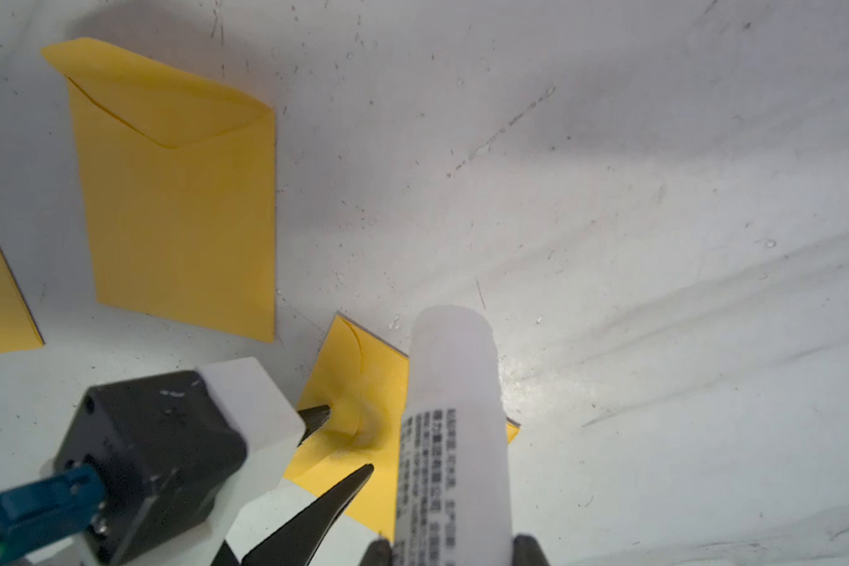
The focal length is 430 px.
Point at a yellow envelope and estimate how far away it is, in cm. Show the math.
Position in the image: (173, 140)
Edges: (158, 62), (159, 315)
Span in pixels = sqrt((159 - 158)**2 + (315 - 62)**2) = 253 px
Actual span ~ 12.1 cm
Distance = focal length * actual span / span in pixels = 430 * 12.1 / 253 = 20.6 cm
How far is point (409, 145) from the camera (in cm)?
19.0
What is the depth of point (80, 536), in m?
0.099
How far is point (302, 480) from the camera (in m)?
0.264
